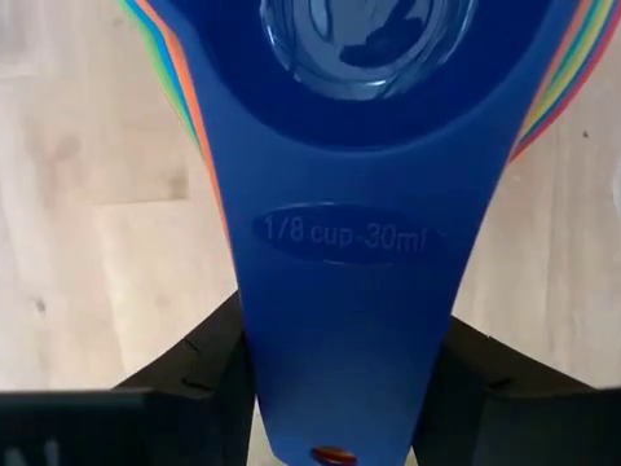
Give the depth of the surface at (x=371, y=303) relative to the camera. Give it in cm. Reply in plain English. -> From where the picture was taken, the surface at (x=371, y=303) is about 6.8 centimeters away.
Distance of the surface at (x=324, y=258) from the lens in cm? Reply in plain English. -> The surface at (x=324, y=258) appears at a camera distance of 6.4 centimeters.
Depth reading at the surface at (x=42, y=36) in cm? Reply in plain English. -> Measured from the camera, the surface at (x=42, y=36) is 16.7 centimeters away.
Now find how far the surface at (x=371, y=303) is from the surface at (x=42, y=36). Give it in cm. Reply in plain English. -> distance from the surface at (x=42, y=36) to the surface at (x=371, y=303) is roughly 18.3 centimeters
Which object, the surface at (x=164, y=245) or the surface at (x=399, y=244), has more distance to the camera? Reply in plain English. -> Of the two, the surface at (x=164, y=245) and the surface at (x=399, y=244), the farther is the surface at (x=164, y=245).
